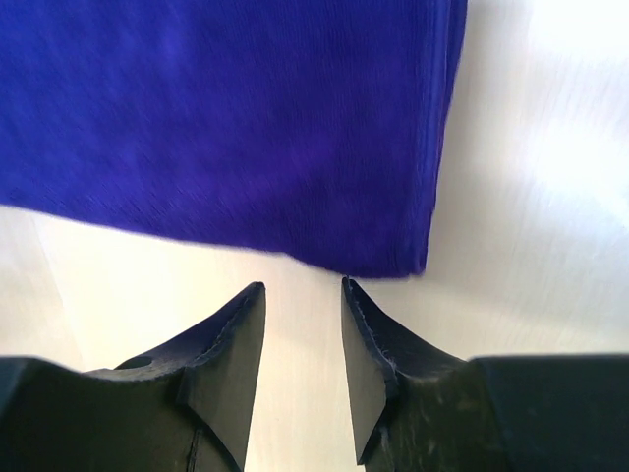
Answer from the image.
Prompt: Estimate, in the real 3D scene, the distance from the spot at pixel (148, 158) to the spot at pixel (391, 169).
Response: 4.5 inches.

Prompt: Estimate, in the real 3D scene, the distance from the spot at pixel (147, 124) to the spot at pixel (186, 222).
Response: 1.9 inches.

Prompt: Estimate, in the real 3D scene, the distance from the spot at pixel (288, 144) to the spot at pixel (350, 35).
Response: 1.7 inches.

